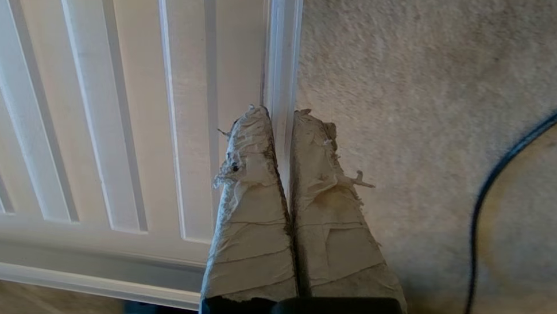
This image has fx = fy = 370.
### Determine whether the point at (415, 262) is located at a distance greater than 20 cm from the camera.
Yes.

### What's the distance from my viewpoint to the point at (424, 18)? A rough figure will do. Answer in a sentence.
Judging by eye, the point at (424, 18) is 25 cm from the camera.

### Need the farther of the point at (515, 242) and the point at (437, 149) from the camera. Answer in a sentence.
As for the point at (515, 242) and the point at (437, 149), the farther away is the point at (515, 242).

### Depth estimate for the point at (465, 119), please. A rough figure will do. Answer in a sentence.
From the lens, the point at (465, 119) is about 29 cm away.

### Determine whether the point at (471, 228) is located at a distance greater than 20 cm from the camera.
Yes.

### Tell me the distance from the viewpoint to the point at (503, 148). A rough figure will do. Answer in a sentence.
Relative to the camera, the point at (503, 148) sits at a depth of 30 cm.

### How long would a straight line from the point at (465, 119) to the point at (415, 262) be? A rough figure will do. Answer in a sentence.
The 3D distance between the point at (465, 119) and the point at (415, 262) comes to 18 cm.

